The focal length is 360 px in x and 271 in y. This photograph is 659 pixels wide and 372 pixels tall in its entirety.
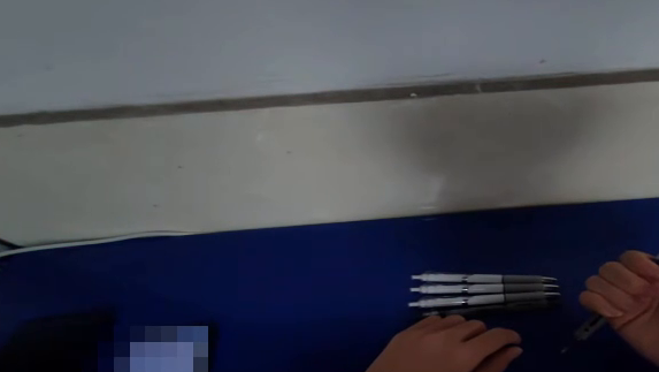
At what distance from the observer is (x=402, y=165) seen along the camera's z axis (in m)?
0.408

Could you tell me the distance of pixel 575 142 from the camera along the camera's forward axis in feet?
1.106

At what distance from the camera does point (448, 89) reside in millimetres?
318

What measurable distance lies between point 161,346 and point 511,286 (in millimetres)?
347

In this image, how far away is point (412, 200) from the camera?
42.5 centimetres

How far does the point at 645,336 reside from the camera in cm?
17.4

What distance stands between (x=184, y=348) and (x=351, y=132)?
1.050ft

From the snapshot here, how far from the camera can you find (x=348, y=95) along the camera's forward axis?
13.59 inches

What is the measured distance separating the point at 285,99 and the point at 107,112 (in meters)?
0.148

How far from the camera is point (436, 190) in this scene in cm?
41.0

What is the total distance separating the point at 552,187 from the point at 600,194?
0.201 ft

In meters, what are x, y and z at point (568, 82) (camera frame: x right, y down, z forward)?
(0.196, -0.121, 0.285)

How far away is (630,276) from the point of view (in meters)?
0.194

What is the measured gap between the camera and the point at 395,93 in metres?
0.333

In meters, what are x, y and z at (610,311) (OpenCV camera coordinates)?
(0.193, 0.114, 0.196)

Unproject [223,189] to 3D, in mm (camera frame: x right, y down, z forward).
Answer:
(-104, 10, 472)
